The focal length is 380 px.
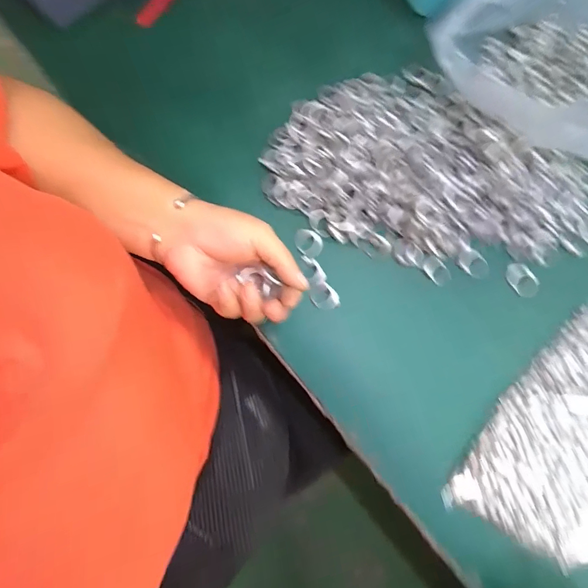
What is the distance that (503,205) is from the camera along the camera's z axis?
13.53 inches

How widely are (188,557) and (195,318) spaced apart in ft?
0.677

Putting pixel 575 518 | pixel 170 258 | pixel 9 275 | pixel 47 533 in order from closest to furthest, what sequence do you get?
pixel 47 533 < pixel 9 275 < pixel 170 258 < pixel 575 518

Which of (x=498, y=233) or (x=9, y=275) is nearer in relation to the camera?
(x=9, y=275)

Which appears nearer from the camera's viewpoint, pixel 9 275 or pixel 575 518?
pixel 9 275

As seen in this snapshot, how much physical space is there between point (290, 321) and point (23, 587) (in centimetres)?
34.2

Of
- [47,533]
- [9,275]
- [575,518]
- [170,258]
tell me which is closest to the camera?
[47,533]

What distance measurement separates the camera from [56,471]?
198mm

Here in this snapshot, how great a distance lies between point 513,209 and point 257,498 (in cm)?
36.9

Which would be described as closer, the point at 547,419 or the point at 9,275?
the point at 9,275

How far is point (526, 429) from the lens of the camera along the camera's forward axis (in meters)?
0.333

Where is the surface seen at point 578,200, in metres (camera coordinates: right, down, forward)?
(0.277, -0.094, 0.351)

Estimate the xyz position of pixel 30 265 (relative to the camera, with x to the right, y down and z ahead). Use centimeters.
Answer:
(-14.9, -1.9, 22.2)

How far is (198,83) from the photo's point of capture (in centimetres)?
45.6

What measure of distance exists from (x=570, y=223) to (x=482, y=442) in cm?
22.0

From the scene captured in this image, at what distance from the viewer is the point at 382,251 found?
35.7cm

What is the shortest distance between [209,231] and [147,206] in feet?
0.174

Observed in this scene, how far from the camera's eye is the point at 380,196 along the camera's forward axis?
342 mm

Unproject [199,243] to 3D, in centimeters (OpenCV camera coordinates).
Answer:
(-6.9, -4.1, 28.1)

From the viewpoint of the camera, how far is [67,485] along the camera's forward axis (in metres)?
0.201

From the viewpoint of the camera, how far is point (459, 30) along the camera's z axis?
1.068 feet

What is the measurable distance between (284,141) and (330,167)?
0.056 m

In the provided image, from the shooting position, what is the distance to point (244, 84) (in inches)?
18.53
